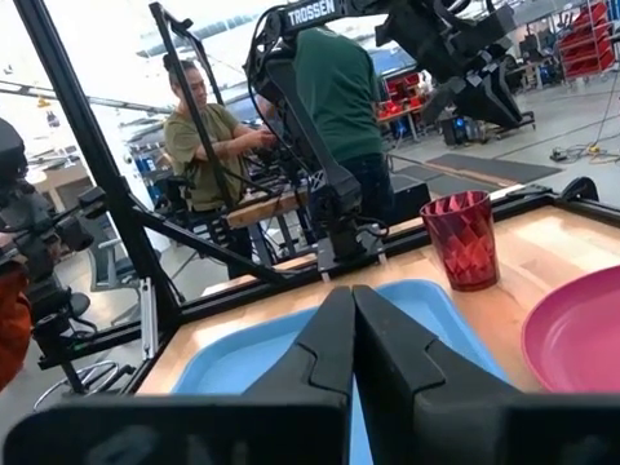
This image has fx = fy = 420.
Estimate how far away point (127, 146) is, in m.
4.648
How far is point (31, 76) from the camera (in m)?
3.959
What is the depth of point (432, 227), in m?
0.541
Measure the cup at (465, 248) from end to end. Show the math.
Actual size ~ 13.5 cm
Opposite edges: (452, 196), (476, 290)
Size in the image = sqrt((476 - 452)**2 + (290 - 196)**2) = 97 px
